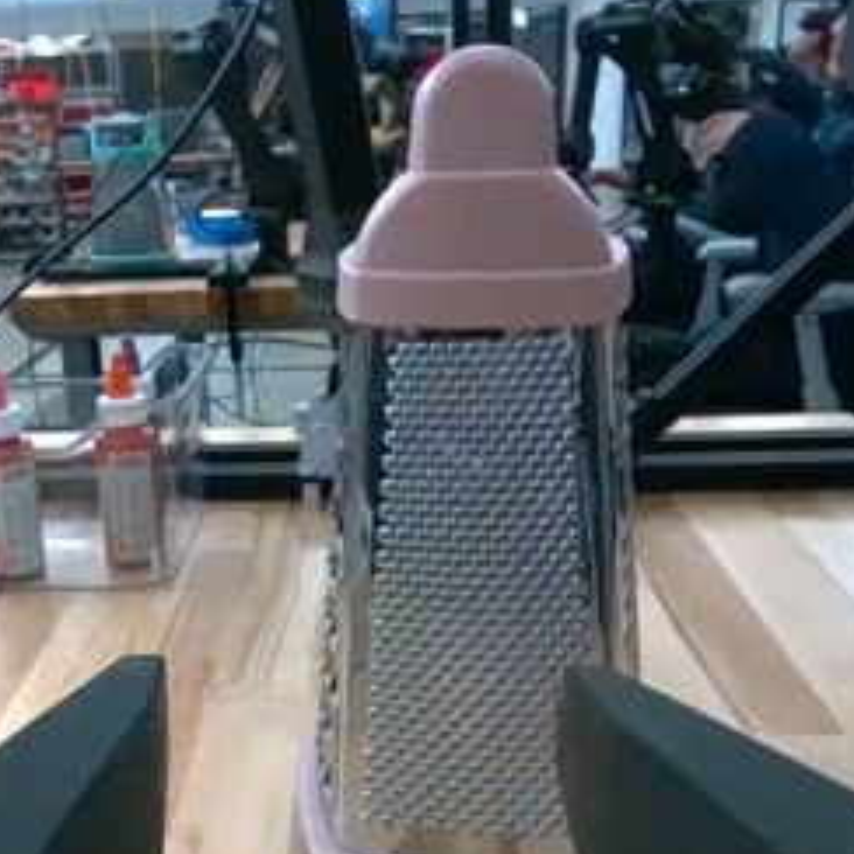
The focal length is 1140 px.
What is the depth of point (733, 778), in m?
0.08
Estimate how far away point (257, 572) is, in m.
0.66
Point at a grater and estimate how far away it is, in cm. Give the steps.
Position in the image: (481, 558)
Opposite edges: (341, 472), (627, 495)
Apparent span = sqrt((627 - 341)**2 + (495 - 472)**2) = 287 px
Real span ~ 8.3 cm
Depth = focal length * real span / apparent span = 1140 * 8.3 / 287 = 33.0 cm
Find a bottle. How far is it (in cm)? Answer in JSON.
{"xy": [5, 477], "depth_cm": 63.4}
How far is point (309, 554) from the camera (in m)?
0.68
